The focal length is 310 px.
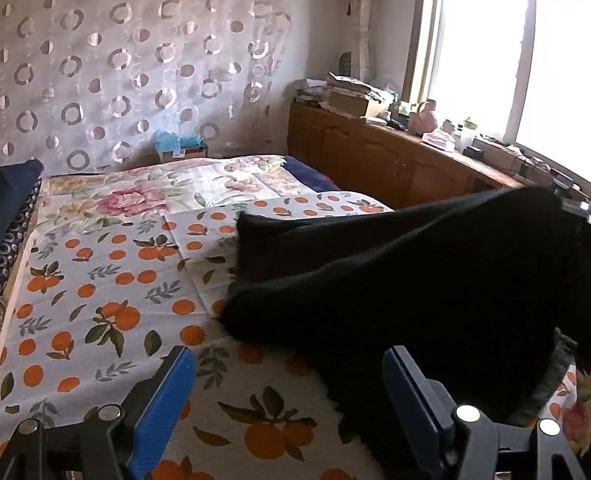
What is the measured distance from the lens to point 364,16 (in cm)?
162.3

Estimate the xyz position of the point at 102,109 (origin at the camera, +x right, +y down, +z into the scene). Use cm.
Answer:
(-107.2, -77.6, 141.9)

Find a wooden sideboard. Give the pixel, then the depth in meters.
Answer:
(397, 162), 1.443 meters

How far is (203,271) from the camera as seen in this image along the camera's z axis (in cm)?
28.2

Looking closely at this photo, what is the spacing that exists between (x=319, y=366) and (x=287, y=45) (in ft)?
6.902

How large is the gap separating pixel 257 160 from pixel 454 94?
4.043 ft

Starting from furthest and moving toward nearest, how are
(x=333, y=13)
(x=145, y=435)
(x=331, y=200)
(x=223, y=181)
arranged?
(x=333, y=13), (x=223, y=181), (x=331, y=200), (x=145, y=435)

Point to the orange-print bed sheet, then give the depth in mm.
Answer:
(106, 298), 231 mm

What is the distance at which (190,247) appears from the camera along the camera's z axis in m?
0.315

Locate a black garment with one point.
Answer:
(422, 278)

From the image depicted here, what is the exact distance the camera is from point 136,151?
1658mm

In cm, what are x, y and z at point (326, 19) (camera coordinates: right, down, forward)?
(22.6, -157.0, 180.0)

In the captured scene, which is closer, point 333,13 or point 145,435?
point 145,435

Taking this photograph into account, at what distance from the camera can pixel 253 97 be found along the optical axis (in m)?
1.862

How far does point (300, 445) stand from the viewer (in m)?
0.151

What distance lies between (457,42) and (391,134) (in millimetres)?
831

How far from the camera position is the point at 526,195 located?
14.9 centimetres

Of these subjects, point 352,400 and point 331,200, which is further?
point 331,200

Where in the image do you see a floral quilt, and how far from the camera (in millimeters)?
(176, 187), 1033 millimeters

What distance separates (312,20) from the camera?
176.0cm

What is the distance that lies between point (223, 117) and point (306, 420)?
1.943 m
